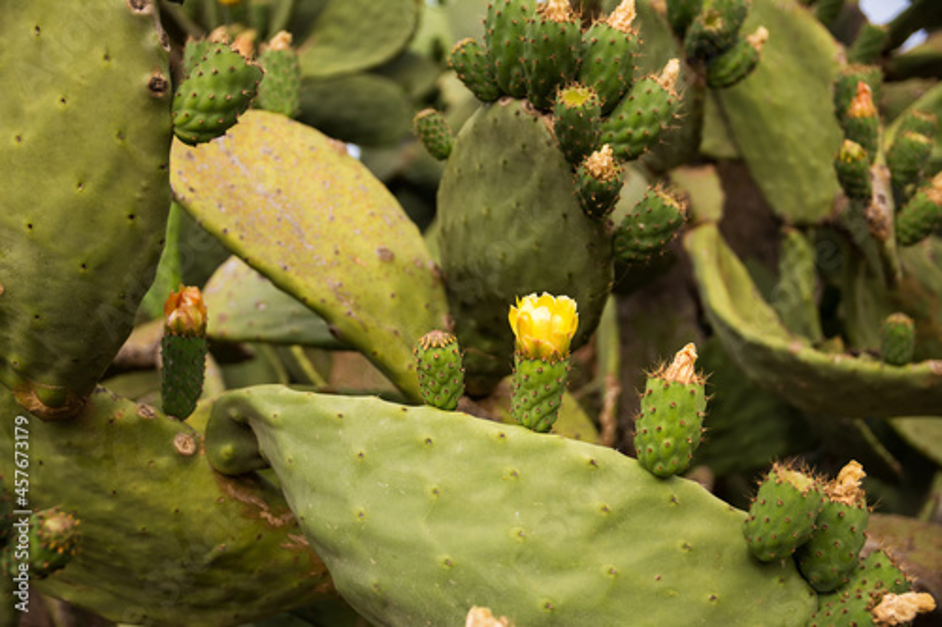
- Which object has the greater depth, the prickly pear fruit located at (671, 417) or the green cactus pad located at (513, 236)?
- the green cactus pad
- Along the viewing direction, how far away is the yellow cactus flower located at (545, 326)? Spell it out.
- one hundred three centimetres
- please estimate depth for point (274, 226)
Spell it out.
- one hundred twenty-six centimetres
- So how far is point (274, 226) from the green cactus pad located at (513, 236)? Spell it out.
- twenty centimetres
